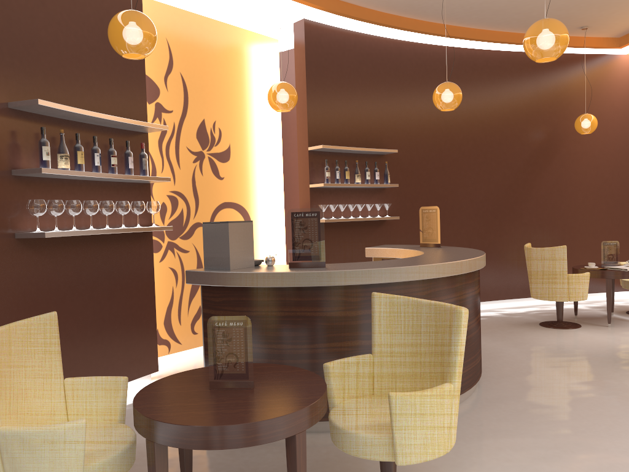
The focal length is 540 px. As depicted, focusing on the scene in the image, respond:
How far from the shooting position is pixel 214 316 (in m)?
2.51

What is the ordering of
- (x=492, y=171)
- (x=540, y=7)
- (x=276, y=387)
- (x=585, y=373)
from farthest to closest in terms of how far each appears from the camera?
(x=492, y=171), (x=540, y=7), (x=585, y=373), (x=276, y=387)

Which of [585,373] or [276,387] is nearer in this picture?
[276,387]

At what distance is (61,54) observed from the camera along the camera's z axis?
13.3 feet

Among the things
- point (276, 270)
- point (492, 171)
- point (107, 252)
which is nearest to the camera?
point (276, 270)

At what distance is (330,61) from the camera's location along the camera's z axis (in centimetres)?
675

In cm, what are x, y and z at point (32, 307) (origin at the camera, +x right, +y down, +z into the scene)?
(-195, 50, 377)

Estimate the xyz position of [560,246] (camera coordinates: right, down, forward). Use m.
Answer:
(2.86, 0.13, 6.34)

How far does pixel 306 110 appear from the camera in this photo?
6.52 metres

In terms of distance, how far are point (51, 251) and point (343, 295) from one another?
214cm

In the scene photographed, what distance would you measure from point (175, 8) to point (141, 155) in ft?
7.51

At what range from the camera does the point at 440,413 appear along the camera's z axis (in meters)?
2.44

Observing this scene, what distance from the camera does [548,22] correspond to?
3708mm

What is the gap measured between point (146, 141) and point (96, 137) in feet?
2.22

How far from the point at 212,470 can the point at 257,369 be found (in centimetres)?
82

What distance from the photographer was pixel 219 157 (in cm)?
646

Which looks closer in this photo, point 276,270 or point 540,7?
point 276,270

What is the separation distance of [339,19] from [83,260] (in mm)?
4365

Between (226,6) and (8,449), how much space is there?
5.37 metres

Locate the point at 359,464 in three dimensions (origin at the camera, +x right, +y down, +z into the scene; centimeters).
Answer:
(26, 134, 318)

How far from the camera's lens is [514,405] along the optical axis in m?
4.05

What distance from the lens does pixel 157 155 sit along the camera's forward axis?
5.82m

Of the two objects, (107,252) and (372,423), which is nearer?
(372,423)
